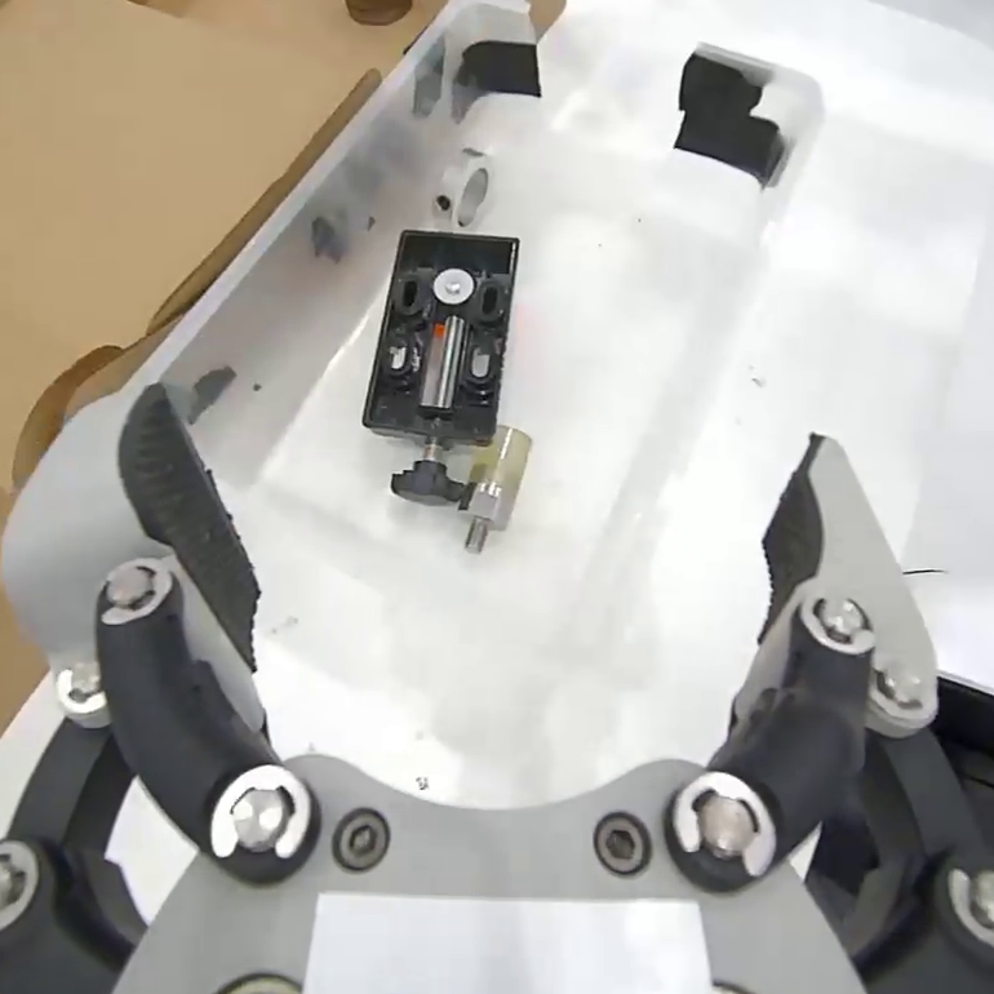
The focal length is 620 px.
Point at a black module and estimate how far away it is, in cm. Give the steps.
Location: (438, 371)
Edge pixels: (381, 328), (504, 344)
Apparent size = √((504 − 381)² + (344 − 328)²) = 124 px
Real size ≈ 6.1 cm
Depth = focal length × real size ÷ apparent size = 620 × 6.1 ÷ 124 = 30.5 cm
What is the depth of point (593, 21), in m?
0.458
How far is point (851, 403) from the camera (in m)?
0.323
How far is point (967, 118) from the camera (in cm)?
40.9
